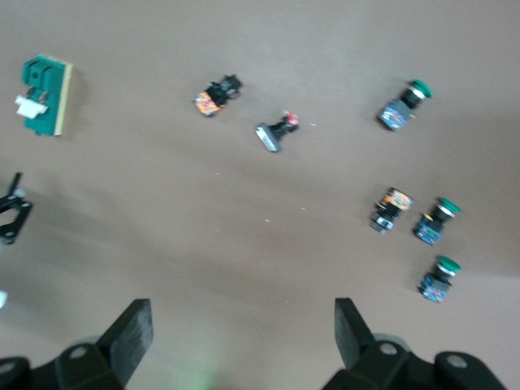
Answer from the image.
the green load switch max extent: 126 mm
